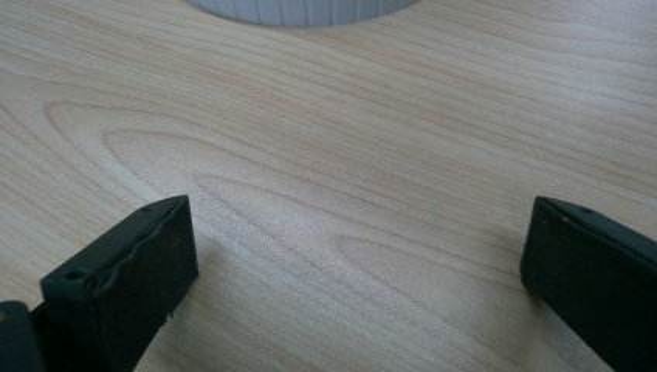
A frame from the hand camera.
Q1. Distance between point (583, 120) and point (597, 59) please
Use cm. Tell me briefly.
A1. About 3.3 centimeters, straight-line.

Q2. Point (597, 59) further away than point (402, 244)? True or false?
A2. True.

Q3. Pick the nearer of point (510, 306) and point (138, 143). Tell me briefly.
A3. It looks like point (510, 306) is nearer.

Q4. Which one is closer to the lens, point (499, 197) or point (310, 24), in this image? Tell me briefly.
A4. Point (499, 197).

